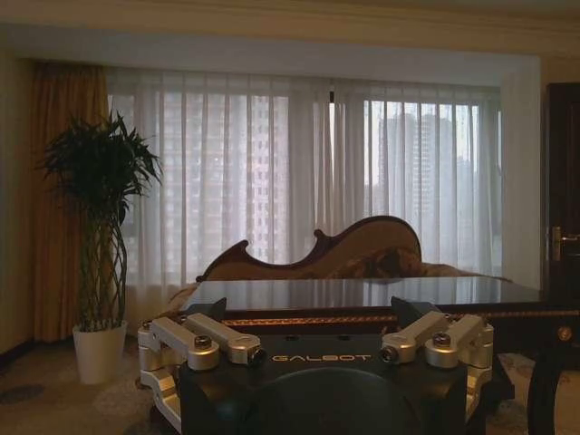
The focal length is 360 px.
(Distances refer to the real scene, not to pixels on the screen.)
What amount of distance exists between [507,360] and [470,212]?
151.6 centimetres

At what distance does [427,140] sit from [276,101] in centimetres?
151.2

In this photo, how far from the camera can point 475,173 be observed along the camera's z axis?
3.553 meters

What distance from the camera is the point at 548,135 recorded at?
98.69 inches

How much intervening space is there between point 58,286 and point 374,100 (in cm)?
324.5

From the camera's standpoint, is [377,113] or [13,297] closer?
[13,297]

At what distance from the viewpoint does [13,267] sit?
2702 millimetres

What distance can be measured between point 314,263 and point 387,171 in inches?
52.05

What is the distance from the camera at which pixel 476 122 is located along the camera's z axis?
355.2 centimetres

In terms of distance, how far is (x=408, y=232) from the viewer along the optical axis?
2752 mm

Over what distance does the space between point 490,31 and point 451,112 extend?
1.052m

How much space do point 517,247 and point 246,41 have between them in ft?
8.522

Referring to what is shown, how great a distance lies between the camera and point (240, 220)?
127.92 inches

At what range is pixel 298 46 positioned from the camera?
2.492m

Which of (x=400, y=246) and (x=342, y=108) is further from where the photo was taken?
(x=342, y=108)

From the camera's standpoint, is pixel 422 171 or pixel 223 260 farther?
pixel 422 171

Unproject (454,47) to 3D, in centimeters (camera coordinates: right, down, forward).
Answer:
(115.6, -122.8, 249.2)

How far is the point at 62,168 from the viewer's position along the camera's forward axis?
89.60 inches

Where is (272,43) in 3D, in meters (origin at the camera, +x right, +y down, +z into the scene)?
(-0.124, -1.222, 2.429)

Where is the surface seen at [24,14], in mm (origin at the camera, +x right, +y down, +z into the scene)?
(-1627, -1268, 2179)

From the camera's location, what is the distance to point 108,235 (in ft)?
8.029
